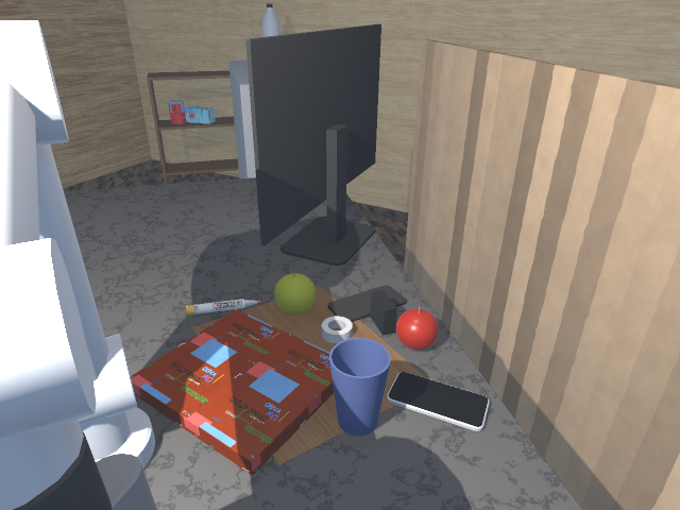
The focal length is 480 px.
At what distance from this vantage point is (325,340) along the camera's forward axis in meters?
0.847

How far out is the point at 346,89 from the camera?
3.597 ft

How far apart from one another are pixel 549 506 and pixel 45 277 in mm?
597

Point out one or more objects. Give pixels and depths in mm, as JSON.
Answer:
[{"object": "cup", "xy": [359, 390], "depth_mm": 611}, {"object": "monitor", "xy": [312, 134], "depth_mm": 992}, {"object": "box", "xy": [384, 312], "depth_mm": 838}]

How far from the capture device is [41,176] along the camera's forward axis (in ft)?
1.322

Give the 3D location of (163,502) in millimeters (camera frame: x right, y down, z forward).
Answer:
(-210, 293, 575)

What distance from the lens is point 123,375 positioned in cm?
54.9

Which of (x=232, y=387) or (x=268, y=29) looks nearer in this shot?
(x=232, y=387)

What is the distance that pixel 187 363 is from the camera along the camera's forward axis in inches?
29.54

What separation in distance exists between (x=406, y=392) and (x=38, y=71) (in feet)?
1.957

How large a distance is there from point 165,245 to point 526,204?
854mm

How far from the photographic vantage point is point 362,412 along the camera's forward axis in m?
0.635

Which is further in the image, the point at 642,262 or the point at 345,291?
the point at 345,291

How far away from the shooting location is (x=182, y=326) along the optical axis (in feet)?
2.885

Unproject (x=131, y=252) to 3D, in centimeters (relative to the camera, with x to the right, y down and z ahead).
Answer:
(-48.8, -0.6, 113.2)

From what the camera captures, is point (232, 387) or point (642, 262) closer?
point (232, 387)

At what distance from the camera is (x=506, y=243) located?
121.1 cm

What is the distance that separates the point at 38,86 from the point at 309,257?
0.777 metres
